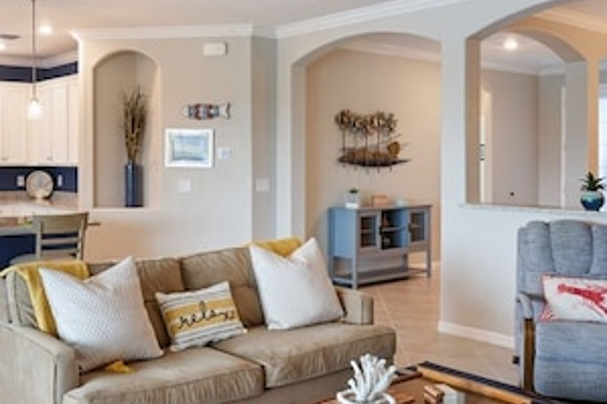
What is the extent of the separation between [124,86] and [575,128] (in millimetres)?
4331

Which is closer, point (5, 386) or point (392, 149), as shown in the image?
point (5, 386)

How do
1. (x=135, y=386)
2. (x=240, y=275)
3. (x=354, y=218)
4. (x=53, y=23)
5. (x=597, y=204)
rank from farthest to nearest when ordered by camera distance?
(x=354, y=218) > (x=53, y=23) > (x=597, y=204) > (x=240, y=275) > (x=135, y=386)

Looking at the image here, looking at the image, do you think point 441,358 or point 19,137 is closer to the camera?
point 441,358

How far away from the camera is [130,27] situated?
6.49 meters

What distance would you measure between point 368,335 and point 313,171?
3.71m

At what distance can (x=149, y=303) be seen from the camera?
3621 mm

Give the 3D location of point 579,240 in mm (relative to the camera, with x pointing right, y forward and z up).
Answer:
(1700, 4735, -228)

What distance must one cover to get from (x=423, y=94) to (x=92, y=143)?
402 centimetres

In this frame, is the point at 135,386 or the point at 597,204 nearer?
the point at 135,386

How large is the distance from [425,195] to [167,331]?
5615mm

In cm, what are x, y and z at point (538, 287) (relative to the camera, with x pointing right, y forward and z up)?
(147, 479, -53)

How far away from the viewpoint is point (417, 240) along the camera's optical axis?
8.11 m

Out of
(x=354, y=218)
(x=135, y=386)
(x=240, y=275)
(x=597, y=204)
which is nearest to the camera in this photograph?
(x=135, y=386)

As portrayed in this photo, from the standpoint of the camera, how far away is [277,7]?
5766 mm

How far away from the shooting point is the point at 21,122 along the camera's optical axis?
28.3ft

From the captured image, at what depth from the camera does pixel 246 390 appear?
3.28 meters

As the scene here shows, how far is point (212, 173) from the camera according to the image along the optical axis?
667 cm

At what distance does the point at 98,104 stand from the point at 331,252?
282 cm

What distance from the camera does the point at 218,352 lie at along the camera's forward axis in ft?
11.5

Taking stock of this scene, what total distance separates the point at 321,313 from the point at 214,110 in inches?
121

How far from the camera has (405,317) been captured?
630cm

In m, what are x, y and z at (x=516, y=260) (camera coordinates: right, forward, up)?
(1.44, 5.17, -0.39)
